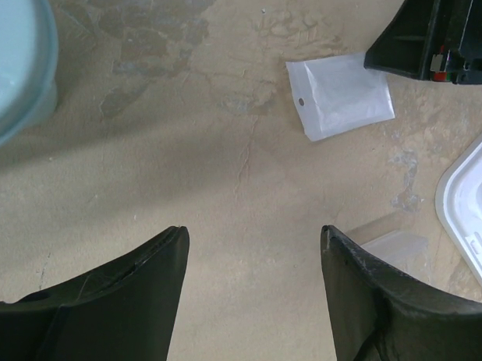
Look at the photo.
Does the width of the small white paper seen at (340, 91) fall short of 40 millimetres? No.
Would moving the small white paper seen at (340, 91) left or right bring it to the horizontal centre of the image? Left.
